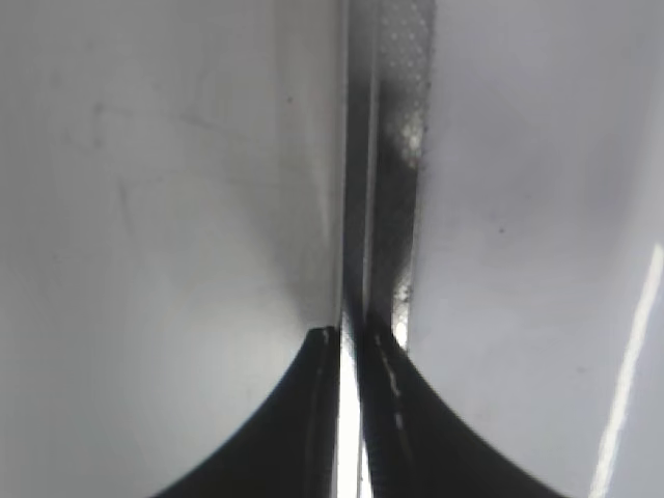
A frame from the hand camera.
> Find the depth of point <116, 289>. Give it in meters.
0.124 meters or so.
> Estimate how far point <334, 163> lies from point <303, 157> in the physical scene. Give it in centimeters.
About 0.7 centimeters apart.
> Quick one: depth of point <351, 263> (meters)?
0.118 meters from the camera.
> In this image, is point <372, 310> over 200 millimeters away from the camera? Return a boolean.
False
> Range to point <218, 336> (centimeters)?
I'd say 12.9 centimeters.
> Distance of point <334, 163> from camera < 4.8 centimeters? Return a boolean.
False
